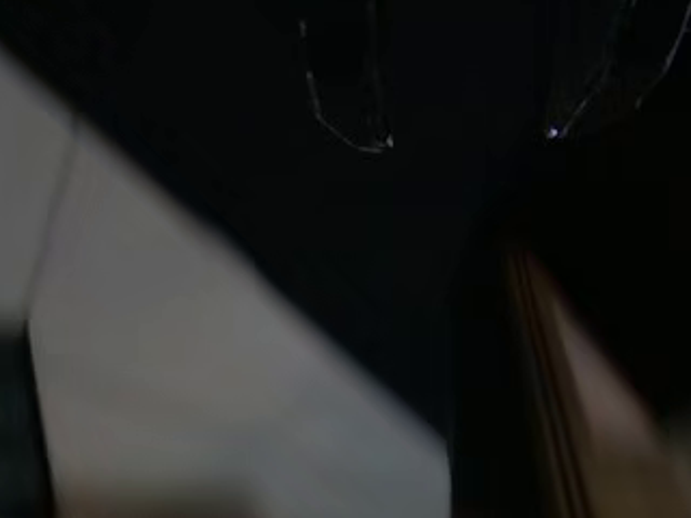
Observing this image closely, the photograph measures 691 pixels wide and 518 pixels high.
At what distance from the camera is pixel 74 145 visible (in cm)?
75.6

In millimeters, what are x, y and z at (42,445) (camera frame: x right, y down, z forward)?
(-296, 182, 858)

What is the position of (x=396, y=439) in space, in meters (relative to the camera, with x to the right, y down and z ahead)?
(0.048, 0.168, 0.807)

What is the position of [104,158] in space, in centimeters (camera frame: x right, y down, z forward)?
(-21.0, -8.9, 75.5)

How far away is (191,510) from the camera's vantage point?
0.863m

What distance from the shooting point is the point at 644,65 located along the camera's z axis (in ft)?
0.270

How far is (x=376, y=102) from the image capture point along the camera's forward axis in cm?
9.2

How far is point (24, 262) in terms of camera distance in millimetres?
807

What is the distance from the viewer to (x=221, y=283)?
2.566 feet

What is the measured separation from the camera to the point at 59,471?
868 mm

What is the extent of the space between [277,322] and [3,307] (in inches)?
10.39

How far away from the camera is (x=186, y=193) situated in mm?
752

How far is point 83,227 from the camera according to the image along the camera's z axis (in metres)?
0.785

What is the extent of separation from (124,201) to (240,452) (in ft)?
0.870
